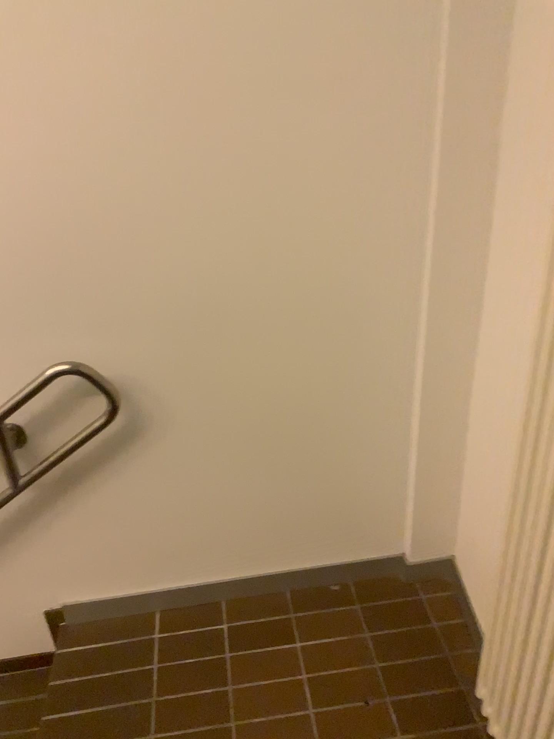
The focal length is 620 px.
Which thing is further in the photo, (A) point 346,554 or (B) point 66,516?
(A) point 346,554

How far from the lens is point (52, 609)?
1.90 meters

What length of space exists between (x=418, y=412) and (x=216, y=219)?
773mm

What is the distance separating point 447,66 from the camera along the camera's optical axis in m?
1.33

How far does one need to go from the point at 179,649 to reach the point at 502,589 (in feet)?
3.16

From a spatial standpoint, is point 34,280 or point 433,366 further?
point 433,366

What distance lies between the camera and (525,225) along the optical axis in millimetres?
1279

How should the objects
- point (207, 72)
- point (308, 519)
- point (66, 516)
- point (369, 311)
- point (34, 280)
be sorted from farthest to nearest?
point (308, 519) → point (66, 516) → point (369, 311) → point (34, 280) → point (207, 72)

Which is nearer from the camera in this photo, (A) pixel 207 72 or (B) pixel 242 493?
(A) pixel 207 72

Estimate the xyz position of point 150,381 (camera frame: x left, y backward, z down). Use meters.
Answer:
(0.32, -1.59, 0.05)

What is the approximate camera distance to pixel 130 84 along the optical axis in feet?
4.17

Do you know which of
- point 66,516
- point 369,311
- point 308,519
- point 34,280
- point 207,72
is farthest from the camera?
point 308,519

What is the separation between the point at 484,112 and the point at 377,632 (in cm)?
142

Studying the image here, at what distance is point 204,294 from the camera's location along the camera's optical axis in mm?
1498

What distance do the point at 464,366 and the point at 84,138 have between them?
3.57ft

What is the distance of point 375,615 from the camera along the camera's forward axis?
6.09ft

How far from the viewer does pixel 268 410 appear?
5.48 ft

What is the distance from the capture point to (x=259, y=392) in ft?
5.38

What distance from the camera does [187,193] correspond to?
1386 millimetres

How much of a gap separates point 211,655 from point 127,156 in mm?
1357

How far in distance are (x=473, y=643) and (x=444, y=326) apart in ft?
3.00

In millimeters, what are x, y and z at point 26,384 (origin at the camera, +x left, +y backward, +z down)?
(630, -1551, 57)

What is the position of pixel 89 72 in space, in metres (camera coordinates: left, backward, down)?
(0.38, -1.25, -0.59)
